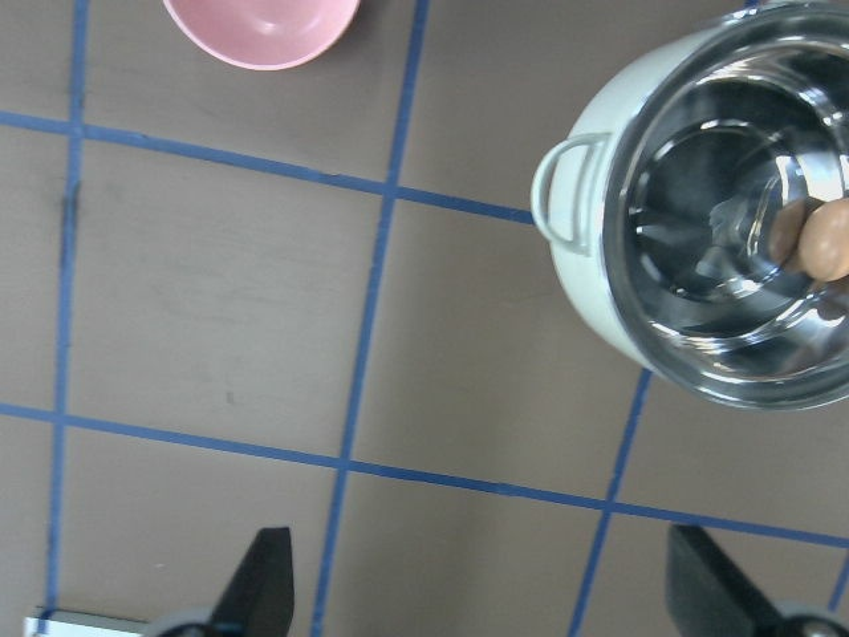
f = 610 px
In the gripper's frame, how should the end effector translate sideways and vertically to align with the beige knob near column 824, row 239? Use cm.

It's 25.3 centimetres right and 8.5 centimetres up.

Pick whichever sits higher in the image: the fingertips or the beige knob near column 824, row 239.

The beige knob near column 824, row 239 is higher in the image.

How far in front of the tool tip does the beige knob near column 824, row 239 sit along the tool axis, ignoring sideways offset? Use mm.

259 millimetres along the approach axis.

